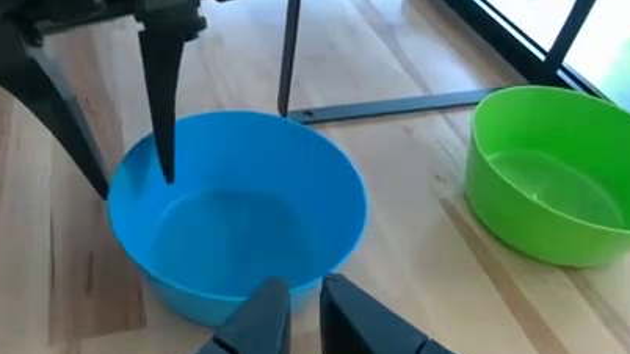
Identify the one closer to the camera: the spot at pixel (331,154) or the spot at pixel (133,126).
The spot at pixel (331,154)
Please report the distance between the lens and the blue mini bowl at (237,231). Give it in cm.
27.4cm
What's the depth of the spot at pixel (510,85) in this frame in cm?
43.0cm
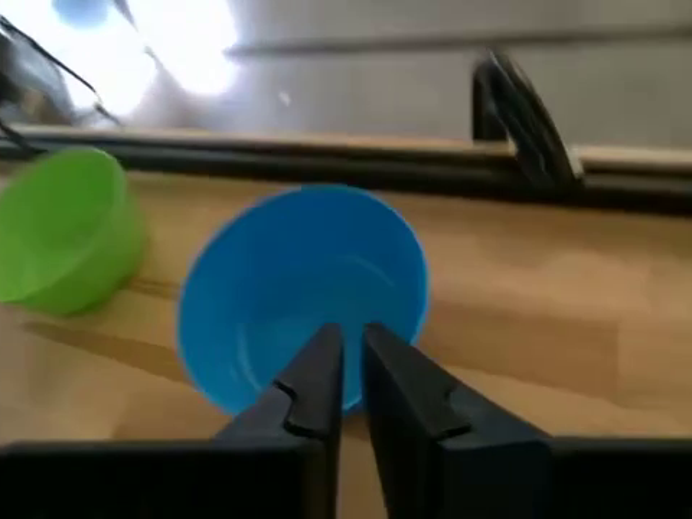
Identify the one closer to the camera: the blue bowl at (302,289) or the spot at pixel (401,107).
The blue bowl at (302,289)
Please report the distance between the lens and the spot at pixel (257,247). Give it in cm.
24.6cm
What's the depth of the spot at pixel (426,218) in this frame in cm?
27.4cm
